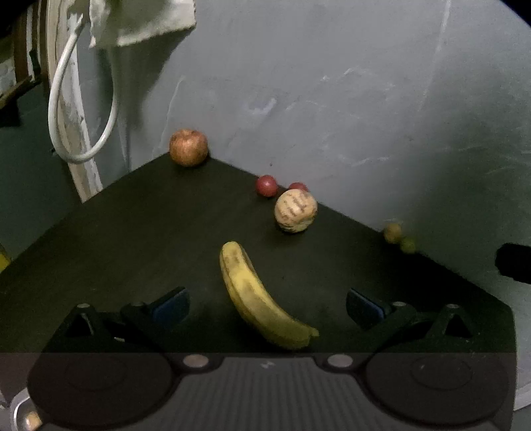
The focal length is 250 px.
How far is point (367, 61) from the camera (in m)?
0.22
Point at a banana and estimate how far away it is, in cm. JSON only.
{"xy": [257, 298], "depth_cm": 20.6}
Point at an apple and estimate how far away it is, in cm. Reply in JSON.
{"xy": [188, 147], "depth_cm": 35.6}
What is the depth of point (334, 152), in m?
0.31
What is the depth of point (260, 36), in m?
0.25
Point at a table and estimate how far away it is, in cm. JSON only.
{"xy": [133, 232], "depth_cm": 27.9}
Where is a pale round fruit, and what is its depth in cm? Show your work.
Pixel: (295, 211)
Opposite edges: (279, 226), (311, 194)
Apparent size = √((311 − 279)² + (226 − 194)²) = 45 px
Actual size ≈ 5.5 cm
Distance from the camera = focal length × actual size / apparent size = 250 × 5.5 / 45 = 30.6 cm
